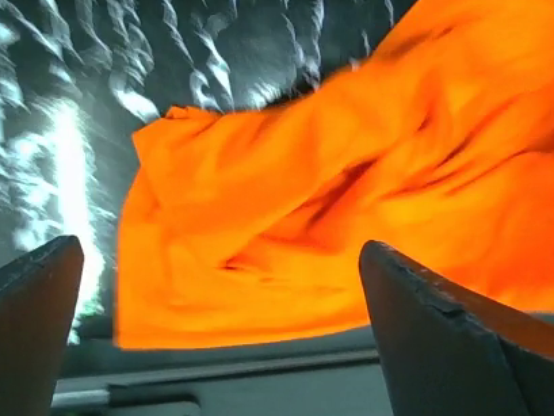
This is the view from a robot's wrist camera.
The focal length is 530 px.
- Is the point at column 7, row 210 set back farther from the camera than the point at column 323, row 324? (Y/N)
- N
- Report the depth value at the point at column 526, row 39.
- About 395 mm.
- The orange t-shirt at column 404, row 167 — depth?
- 378 mm from the camera.
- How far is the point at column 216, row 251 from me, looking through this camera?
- Roughly 374 mm from the viewpoint.
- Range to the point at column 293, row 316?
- 406 mm, roughly.
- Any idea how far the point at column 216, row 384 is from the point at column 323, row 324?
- It's about 96 mm.
